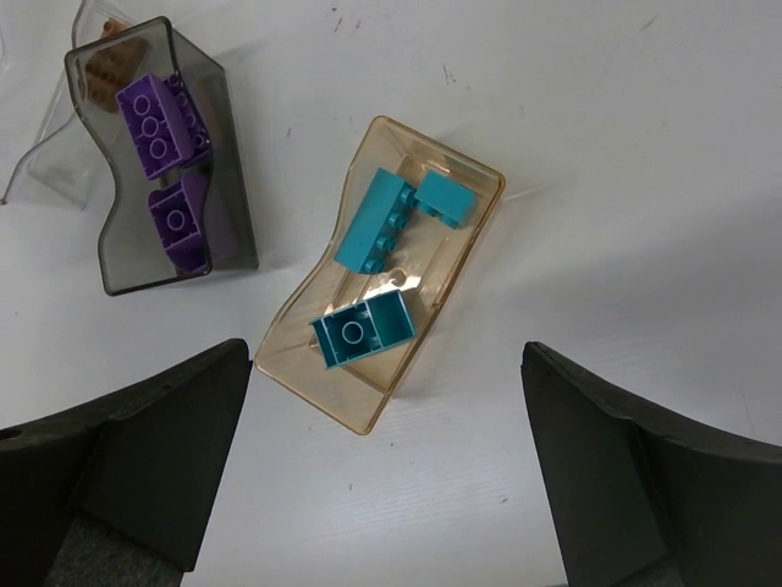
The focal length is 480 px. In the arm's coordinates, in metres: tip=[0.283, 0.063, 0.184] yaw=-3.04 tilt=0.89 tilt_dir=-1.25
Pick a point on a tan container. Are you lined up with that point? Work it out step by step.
Tan container: pixel (379, 275)
Going straight down, the gripper lands at: (464, 317)
Error right in the image: about -0.058 m
Error up in the image: about 0.027 m
Image right, in the arm's axes = (cos(yaw), sin(yaw)) = (cos(-3.04), sin(-3.04)) = (-0.995, -0.101)
Image up, in the arm's axes = (-sin(yaw), cos(yaw)) = (0.101, -0.995)
Move = error right * image right + error up * image up = -0.058 * (-0.995, -0.101) + 0.027 * (0.101, -0.995) = (0.060, -0.021) m
Goal = tip + move = (0.283, 0.063) + (0.060, -0.021) = (0.343, 0.042) m
Length of the move = sqrt(0.060^2 + (-0.021)^2) = 0.064 m
Lined up (within 0.02 m)? 0.064 >= 0.02, so no
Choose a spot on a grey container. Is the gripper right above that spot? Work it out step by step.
Grey container: pixel (165, 159)
Going straight down, the gripper lands at: (464, 317)
Error right in the image: about -0.189 m
Error up in the image: about 0.103 m
Image right, in the arm's axes = (cos(yaw), sin(yaw)) = (cos(-3.04), sin(-3.04)) = (-0.995, -0.101)
Image up, in the arm's axes = (-sin(yaw), cos(yaw)) = (0.101, -0.995)
Move = error right * image right + error up * image up = -0.189 * (-0.995, -0.101) + 0.103 * (0.101, -0.995) = (0.198, -0.083) m
Goal = tip + move = (0.283, 0.063) + (0.198, -0.083) = (0.481, -0.020) m
Length of the move = sqrt(0.198^2 + (-0.083)^2) = 0.215 m
Lined up (within 0.02 m)? 0.215 >= 0.02, so no
